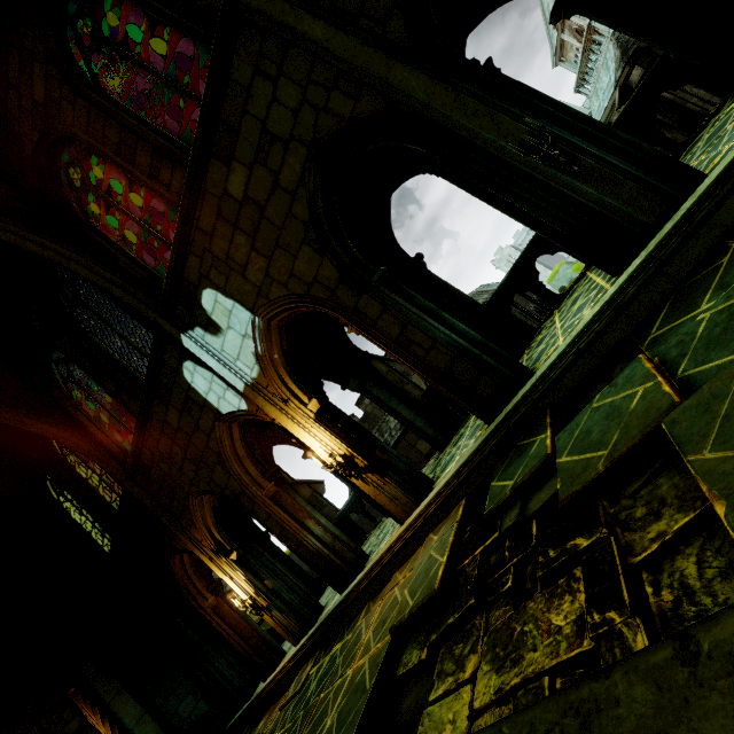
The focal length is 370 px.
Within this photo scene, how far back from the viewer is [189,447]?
30.9 feet

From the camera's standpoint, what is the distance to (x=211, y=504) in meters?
10.7

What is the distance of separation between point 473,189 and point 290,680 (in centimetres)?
1152

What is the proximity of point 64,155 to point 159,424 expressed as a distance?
691 cm

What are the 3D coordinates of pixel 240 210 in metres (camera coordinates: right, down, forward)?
(-2.29, -2.83, 6.64)

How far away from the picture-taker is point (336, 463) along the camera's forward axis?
7.02 meters

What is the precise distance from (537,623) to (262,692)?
10968 mm

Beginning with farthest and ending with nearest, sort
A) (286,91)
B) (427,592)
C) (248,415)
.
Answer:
(248,415)
(286,91)
(427,592)

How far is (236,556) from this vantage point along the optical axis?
1038cm

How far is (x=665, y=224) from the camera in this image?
163 inches

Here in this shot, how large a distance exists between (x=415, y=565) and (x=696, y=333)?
4.45m

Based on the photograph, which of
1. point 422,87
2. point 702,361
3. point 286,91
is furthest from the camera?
point 286,91

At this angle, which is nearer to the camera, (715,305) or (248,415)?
(715,305)

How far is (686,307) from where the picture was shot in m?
3.32

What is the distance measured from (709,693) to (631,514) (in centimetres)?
157

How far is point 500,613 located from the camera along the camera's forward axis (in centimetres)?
313

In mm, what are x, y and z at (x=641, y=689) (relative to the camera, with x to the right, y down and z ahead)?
(900, 1058, 1203)

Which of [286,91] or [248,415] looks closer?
[286,91]

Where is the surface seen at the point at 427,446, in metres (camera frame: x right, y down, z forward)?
(3.36, 4.45, 20.47)

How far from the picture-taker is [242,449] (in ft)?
30.1

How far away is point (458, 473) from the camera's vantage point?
5.44m

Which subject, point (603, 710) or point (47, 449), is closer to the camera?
point (603, 710)

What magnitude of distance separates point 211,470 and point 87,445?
16.4 ft
